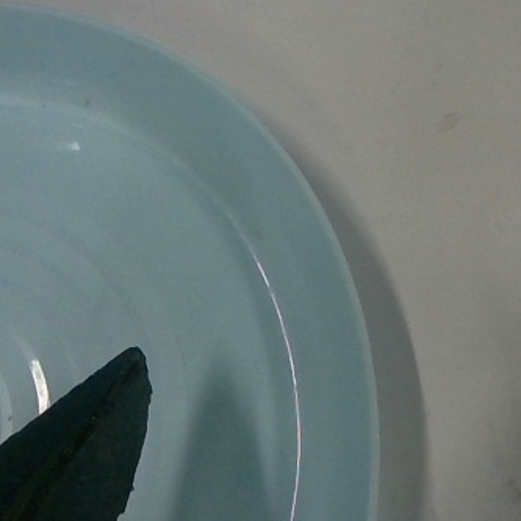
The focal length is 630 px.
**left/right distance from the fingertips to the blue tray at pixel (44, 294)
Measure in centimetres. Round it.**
Left by 7 cm.

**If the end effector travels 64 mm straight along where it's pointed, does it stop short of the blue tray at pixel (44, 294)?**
Nope.

